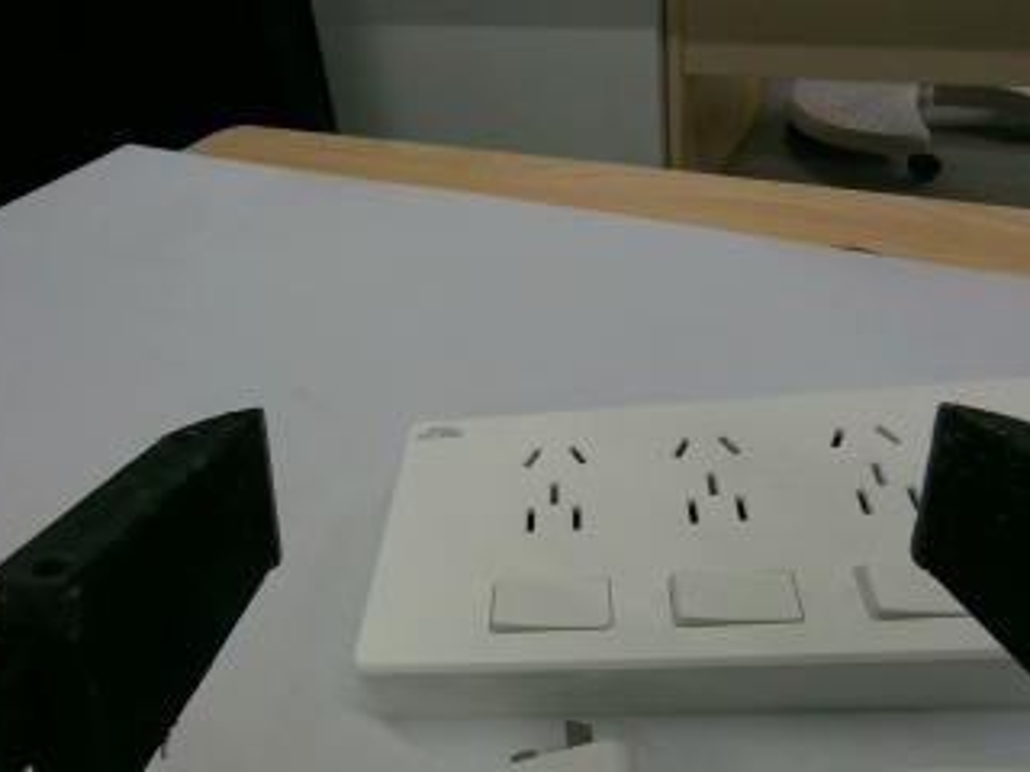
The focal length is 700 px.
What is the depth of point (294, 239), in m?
0.396
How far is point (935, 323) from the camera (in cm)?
26.6
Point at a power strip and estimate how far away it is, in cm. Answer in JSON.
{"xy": [645, 561], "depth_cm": 17.7}
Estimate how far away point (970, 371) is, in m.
0.244
